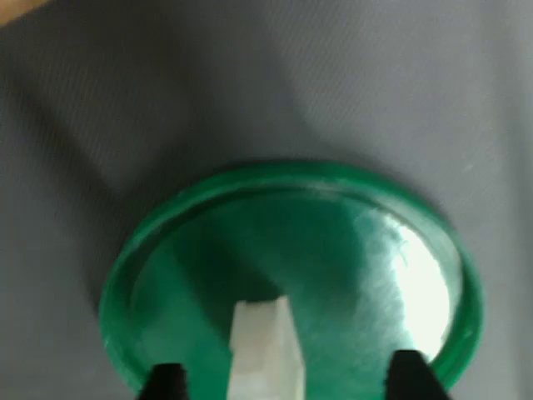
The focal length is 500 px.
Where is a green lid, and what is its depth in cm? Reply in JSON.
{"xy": [375, 272], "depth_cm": 11.7}
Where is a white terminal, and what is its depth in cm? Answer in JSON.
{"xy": [267, 364], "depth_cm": 10.4}
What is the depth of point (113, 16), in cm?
8.9
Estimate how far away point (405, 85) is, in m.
0.095
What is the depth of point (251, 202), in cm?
10.7
